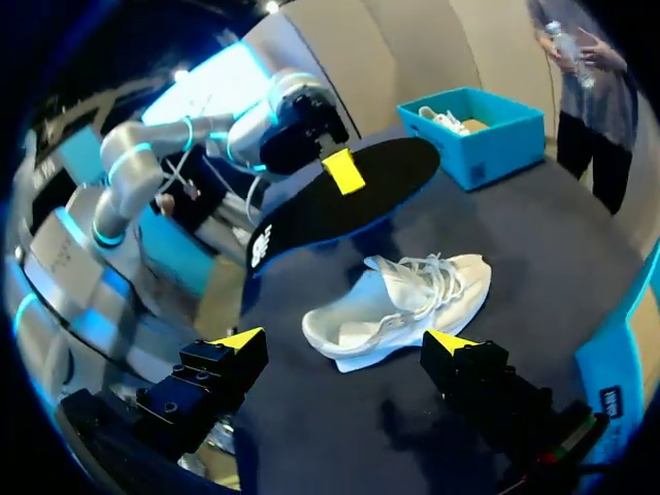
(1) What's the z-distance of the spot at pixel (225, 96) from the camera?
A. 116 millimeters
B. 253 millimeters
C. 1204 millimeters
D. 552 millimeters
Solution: C
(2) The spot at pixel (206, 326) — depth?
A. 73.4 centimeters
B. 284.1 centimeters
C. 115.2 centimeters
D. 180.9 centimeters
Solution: D
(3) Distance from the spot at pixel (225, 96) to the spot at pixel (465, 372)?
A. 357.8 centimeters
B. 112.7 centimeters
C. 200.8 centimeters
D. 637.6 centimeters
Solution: C
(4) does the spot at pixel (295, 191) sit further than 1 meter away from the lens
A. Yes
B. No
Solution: B
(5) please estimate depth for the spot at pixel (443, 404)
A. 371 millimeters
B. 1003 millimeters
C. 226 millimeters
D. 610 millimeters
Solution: C
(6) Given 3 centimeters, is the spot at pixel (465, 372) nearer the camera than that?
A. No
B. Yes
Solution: A
